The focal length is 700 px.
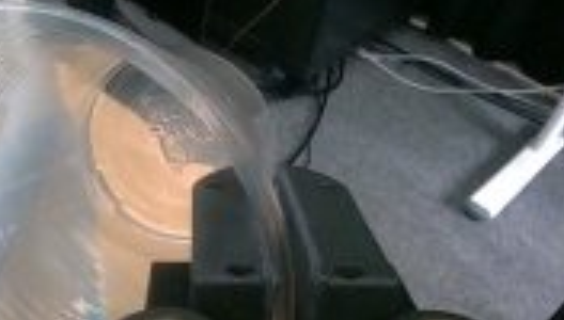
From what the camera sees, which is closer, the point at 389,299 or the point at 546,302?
the point at 389,299

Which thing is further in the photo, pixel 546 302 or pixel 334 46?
pixel 334 46

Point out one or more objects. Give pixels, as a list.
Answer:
- clear plastic cup (30, 235)

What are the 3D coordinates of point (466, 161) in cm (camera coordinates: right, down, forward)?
(45.3, 0.7, 181.6)

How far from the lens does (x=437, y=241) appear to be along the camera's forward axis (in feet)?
5.08

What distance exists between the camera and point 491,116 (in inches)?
79.27

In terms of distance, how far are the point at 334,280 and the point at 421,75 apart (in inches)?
81.75

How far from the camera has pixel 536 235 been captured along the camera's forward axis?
5.398ft

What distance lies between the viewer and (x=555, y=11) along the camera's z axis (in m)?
2.05

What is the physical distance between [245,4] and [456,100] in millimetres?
708

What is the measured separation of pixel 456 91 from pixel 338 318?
2071 mm

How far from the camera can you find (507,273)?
1524mm

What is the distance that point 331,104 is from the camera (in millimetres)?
1878

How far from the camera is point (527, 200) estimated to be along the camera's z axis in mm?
1747

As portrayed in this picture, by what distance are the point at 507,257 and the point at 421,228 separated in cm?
19.1

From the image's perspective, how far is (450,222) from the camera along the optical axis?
1.61m

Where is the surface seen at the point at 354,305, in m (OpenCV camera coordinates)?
(0.008, 0.016, 0.078)
